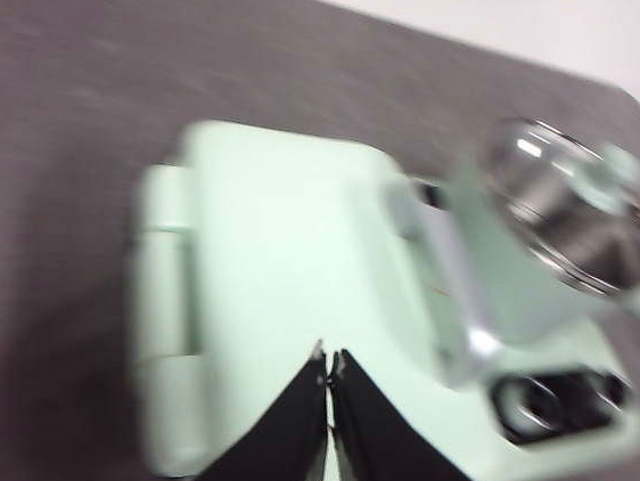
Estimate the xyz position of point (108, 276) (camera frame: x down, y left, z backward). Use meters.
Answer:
(0.024, 0.141, -0.349)

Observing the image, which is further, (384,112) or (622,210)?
(384,112)

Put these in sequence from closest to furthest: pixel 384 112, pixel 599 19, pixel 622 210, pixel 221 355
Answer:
pixel 221 355, pixel 622 210, pixel 384 112, pixel 599 19

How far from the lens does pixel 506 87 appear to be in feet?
2.57

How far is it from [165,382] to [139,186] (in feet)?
0.66

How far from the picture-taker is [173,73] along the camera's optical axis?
1.621 feet

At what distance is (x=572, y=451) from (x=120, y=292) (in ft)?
1.05

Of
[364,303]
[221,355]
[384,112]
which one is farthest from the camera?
[384,112]

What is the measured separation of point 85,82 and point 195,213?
220 mm

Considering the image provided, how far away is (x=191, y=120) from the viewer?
0.47m

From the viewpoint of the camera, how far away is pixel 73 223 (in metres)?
0.36

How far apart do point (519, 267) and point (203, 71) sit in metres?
0.36

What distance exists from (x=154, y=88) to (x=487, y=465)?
0.40 meters

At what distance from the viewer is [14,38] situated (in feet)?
1.44

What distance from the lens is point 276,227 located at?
1.035 feet

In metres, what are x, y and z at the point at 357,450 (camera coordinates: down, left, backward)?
(0.034, -0.006, -0.084)

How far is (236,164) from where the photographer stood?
0.33 m

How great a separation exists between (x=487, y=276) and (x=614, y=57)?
2.591ft

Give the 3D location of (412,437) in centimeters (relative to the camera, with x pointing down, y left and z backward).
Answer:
(3.1, -1.5, -8.2)

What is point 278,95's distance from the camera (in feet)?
1.78

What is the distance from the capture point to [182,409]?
0.789ft

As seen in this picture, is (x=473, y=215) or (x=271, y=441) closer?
(x=271, y=441)

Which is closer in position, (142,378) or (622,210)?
(142,378)
